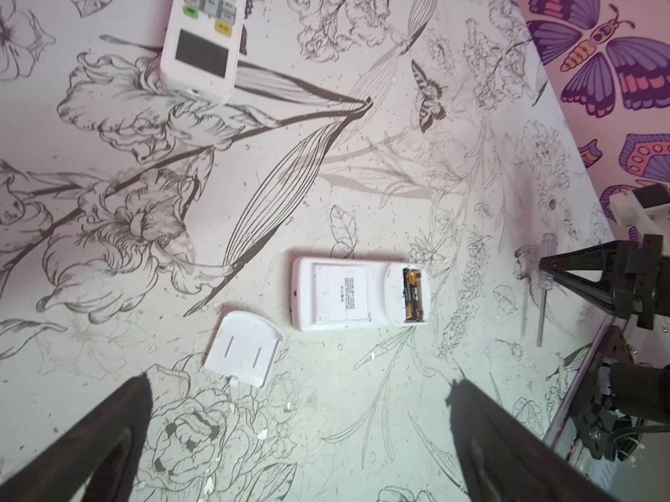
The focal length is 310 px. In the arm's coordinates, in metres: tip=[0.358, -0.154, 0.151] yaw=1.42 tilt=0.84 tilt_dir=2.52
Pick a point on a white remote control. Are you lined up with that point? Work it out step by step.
White remote control: pixel (204, 28)
Spot straight below the gripper: (205, 350)
Gap right in the image ~ -0.021 m
Gap up in the image ~ 0.224 m
Image right, in the arm's axes = (cos(yaw), sin(yaw)) = (cos(1.42), sin(1.42)) = (0.150, 0.989)
Image up, in the arm's axes = (-sin(yaw), cos(yaw)) = (-0.989, 0.150)
Move = gap right * image right + gap up * image up = -0.021 * (0.150, 0.989) + 0.224 * (-0.989, 0.150) = (-0.225, 0.013) m
Goal = tip + move = (0.358, -0.154) + (-0.225, 0.013) = (0.133, -0.141) m
Distance to move = sqrt((-0.225)**2 + 0.013**2) = 0.225 m
Lined up (within 0.02 m)? 0.225 >= 0.02, so no
